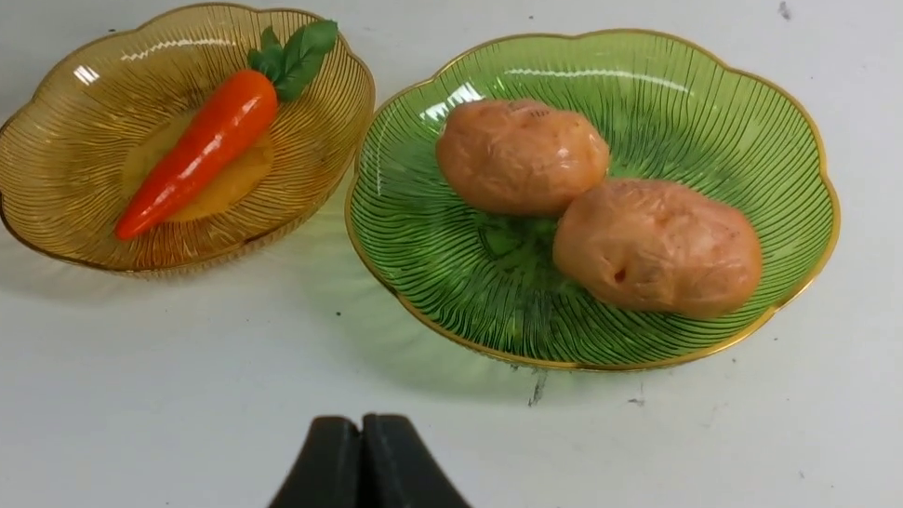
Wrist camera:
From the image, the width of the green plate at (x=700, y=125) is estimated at 0.25m.
